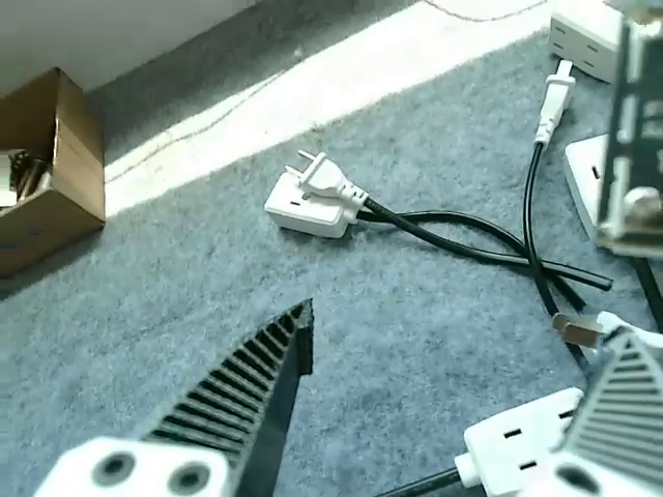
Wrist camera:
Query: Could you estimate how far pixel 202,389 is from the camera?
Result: 94 mm
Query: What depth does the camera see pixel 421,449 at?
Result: 206 mm
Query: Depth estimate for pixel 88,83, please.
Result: 453 mm
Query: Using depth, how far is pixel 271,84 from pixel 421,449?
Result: 289 mm
